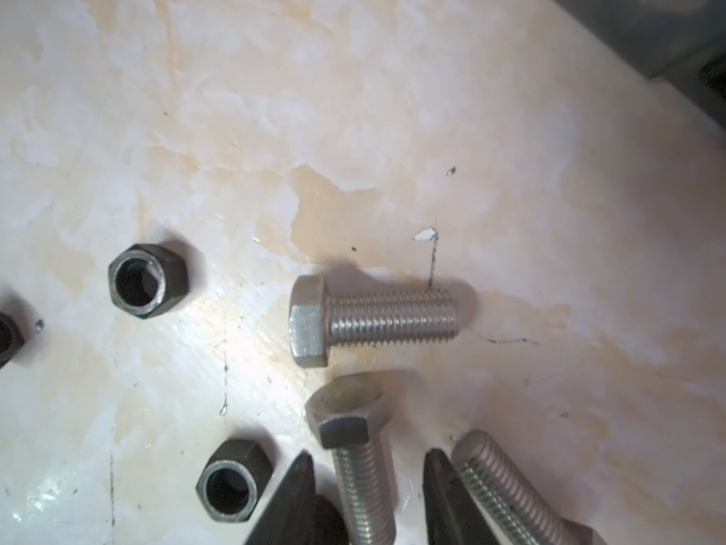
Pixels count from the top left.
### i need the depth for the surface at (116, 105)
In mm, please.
128 millimeters

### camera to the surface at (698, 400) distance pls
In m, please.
0.113 meters

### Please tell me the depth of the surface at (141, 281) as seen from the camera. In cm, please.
12.9 centimeters

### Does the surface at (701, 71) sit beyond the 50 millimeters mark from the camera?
Yep

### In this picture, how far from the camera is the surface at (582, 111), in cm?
11.2 centimeters

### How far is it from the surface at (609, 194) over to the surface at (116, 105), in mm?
169 millimeters

